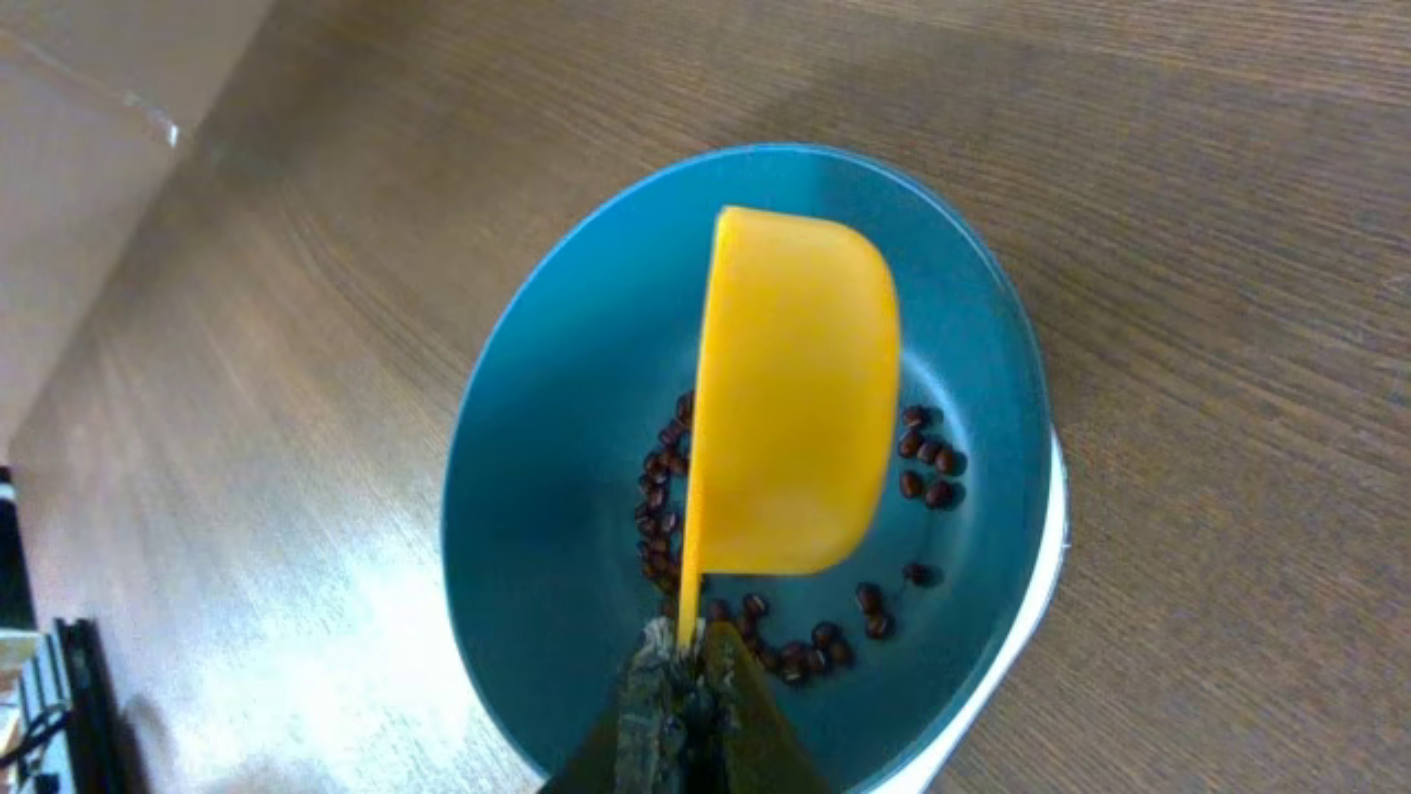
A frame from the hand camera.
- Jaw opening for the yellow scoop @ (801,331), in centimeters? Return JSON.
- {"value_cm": 3}
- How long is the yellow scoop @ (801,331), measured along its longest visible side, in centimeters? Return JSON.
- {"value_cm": 5}
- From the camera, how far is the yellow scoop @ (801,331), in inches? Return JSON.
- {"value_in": 4}
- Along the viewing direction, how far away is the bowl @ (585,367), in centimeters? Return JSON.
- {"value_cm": 25}
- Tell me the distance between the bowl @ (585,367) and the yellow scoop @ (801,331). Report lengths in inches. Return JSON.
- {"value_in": 6}
